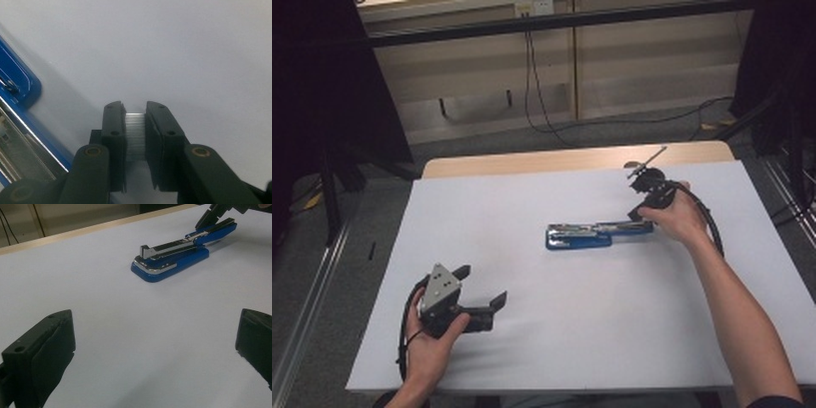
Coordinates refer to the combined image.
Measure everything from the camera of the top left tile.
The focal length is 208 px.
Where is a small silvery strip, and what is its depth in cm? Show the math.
Position in the image: (134, 134)
Edges: (134, 113), (136, 160)
Apparent size = √((136 - 134)² + (160 - 113)²) = 47 px
True size ≈ 2.2 cm
Depth = focal length × true size / apparent size = 208 × 2.2 / 47 = 9.7 cm
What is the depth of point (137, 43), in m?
0.126
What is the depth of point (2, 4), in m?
0.137
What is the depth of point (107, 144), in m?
0.070
